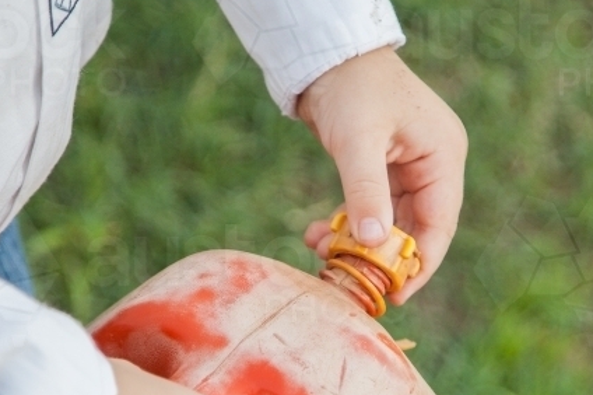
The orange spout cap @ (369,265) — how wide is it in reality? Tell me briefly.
About 43 millimeters, judging by the image.
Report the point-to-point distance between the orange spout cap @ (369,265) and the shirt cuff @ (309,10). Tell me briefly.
Around 159 millimeters, point to point.
